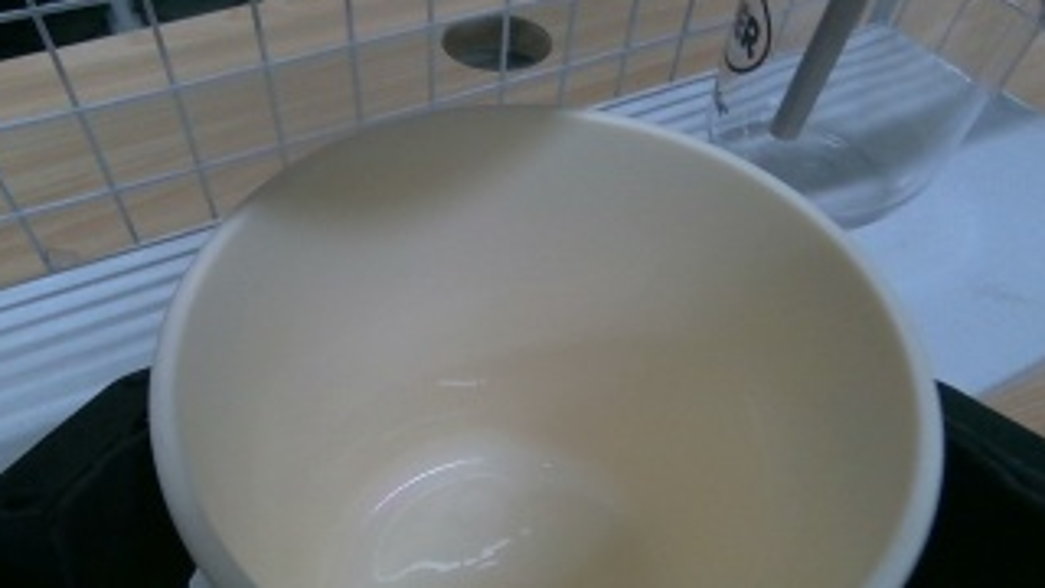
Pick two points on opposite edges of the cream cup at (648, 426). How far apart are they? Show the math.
True size ≈ 7.8 cm
Endpoints: (151, 426), (938, 426)
Apparent size = 938 - 151 = 787 px
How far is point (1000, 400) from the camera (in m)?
0.202
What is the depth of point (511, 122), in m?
0.095
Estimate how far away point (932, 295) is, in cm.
20.4
